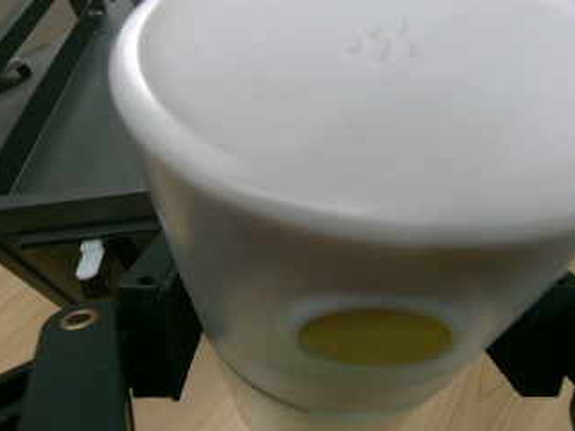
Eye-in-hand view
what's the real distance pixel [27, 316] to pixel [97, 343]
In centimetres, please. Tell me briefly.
Estimated: 31.0 centimeters.

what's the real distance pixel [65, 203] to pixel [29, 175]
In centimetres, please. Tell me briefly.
Estimated: 10.6 centimeters.

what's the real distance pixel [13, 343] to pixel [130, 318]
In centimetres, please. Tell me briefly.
Estimated: 29.7 centimeters.

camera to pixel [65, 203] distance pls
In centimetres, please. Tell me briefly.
I'd estimate 20.4 centimeters.

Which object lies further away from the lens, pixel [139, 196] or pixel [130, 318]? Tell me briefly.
Pixel [139, 196] is farther.

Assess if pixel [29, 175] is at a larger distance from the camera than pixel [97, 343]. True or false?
true

